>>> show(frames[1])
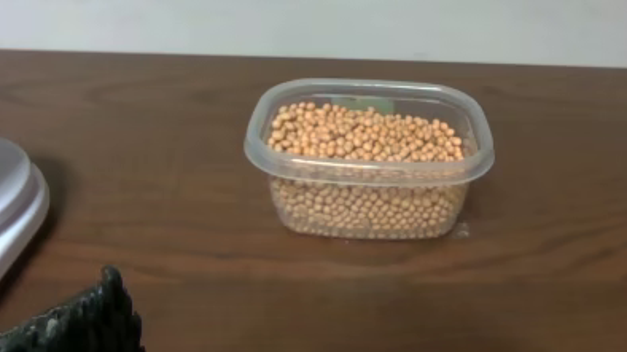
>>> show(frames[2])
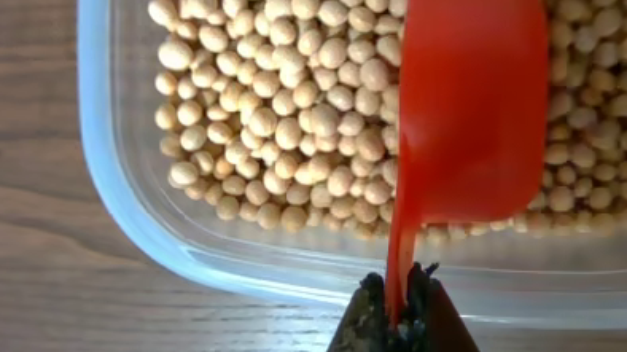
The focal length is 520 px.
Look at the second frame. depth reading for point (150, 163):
13.8 centimetres.
